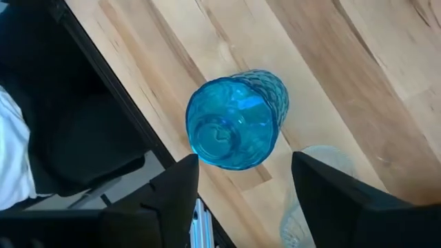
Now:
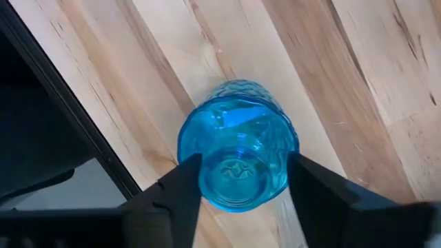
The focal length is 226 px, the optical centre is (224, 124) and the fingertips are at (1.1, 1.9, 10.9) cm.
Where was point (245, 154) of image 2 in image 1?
[226, 124]
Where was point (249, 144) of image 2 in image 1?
[235, 118]
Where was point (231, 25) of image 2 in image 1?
[240, 22]
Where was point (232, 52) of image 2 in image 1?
[243, 45]
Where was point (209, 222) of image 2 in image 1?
[236, 197]
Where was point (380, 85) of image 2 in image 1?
[389, 59]
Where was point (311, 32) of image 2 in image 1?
[312, 18]
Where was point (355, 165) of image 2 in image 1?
[372, 143]
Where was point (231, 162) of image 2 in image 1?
[215, 126]
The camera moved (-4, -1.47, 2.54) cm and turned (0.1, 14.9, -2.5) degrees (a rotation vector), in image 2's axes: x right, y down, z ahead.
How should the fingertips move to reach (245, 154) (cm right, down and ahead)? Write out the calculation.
In image 1: (226, 124)
Lens distortion: small
With the camera's turn undone = (226, 124) rotated by (-0.1, -14.9, 2.5) degrees = (166, 123)
Parallax in x = 166 − 245 = -79 px
Pixels from centre = 166 − 224 = -58 px
Depth = (focal length × move right − pixels from centre × move ahead) ÷ parallax = (226 × (-4) − (-58) × 2.54) ÷ (-79) = (-904 − (-147.32)) ÷ (-79) = -756.68 ÷ (-79) = 9.6 cm
Right of the camera = (x − centre x) × depth ÷ focal length = (245 − 224) × 9.6 ÷ 226 = 0.9 cm
Down from the camera = (y − centre y) × depth ÷ focal length = (154 − 124) × 9.6 ÷ 226 = 1.3 cm
From the fingertips = (right, down, depth) − fingertips = (0.9, 1.3, 9.6) − (1.1, 1.9, 10.9) = (-0.2, -0.6, -1.3) cm
Between the fingers? maybe
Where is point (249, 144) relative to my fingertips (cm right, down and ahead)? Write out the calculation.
In image 1: (235, 118)
Lens distortion: small
With the camera's turn undone = (235, 118) rotated by (-0.1, -14.9, 2.5) degrees = (176, 117)
Parallax in x = 176 − 249 = -73 px
Pixels from centre = 176 − 224 = -48 px
Depth = (focal length × move right − pixels from centre × move ahead) ÷ parallax = (226 × (-4) − (-48) × 2.54) ÷ (-73) = (-904 − (-121.92)) ÷ (-73) = -782.08 ÷ (-73) = 10.7 cm
Right of the camera = (x − centre x) × depth ÷ focal length = (249 − 224) × 10.7 ÷ 226 = 1.2 cm
Down from the camera = (y − centre y) × depth ÷ focal length = (144 − 124) × 10.7 ÷ 226 = 0.9 cm
From the fingertips = (right, down, depth) − fingertips = (1.2, 0.9, 10.7) − (1.1, 1.9, 10.9) = (0.1, -1.0, -0.2) cm
Between the fingers? yes
